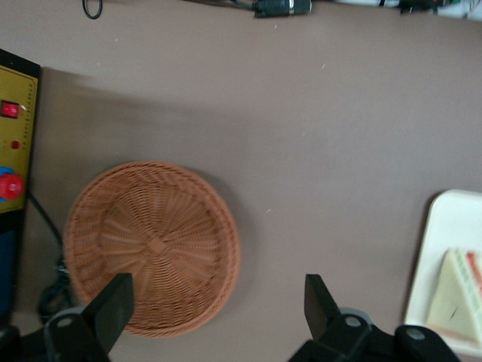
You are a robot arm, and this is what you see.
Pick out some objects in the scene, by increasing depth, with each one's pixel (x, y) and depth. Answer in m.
- yellow control box: [18, 90]; 0.461 m
- white tray: [455, 216]; 0.480 m
- brown wicker basket: [161, 224]; 0.507 m

